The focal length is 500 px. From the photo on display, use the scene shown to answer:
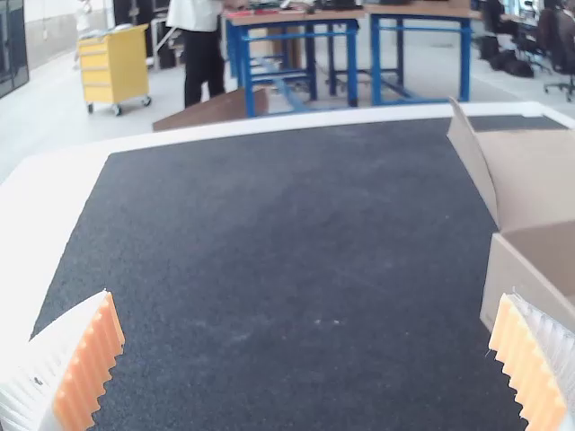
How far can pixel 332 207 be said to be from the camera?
0.474 m

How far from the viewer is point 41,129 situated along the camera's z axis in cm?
281.8

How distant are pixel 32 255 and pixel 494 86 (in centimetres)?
305.0

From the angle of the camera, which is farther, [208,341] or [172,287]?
[172,287]

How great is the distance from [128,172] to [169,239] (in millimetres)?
178

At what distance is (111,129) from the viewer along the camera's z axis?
264.1 cm

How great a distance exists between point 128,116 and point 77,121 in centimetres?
40.0

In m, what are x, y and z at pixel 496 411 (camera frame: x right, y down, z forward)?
(0.115, 0.116, 0.266)

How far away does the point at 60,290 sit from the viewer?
1.288 feet

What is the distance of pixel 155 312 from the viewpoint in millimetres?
368

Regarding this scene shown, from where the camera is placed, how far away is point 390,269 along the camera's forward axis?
39.6cm

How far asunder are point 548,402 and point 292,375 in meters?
0.240

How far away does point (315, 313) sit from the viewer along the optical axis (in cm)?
36.0

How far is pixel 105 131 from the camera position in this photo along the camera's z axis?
2.632 metres

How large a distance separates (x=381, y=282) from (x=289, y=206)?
13.9 cm

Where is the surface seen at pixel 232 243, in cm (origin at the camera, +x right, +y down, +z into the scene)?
(-6.9, 1.7, 43.8)

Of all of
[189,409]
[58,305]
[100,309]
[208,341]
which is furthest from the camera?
[58,305]

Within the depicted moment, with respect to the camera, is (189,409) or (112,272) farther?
(112,272)

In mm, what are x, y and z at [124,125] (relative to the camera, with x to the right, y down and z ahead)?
(-1088, -582, 2679)

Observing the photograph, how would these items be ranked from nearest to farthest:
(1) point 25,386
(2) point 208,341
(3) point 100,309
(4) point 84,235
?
(1) point 25,386 < (3) point 100,309 < (2) point 208,341 < (4) point 84,235

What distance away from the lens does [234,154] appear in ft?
1.924

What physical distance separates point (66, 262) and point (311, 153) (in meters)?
0.305
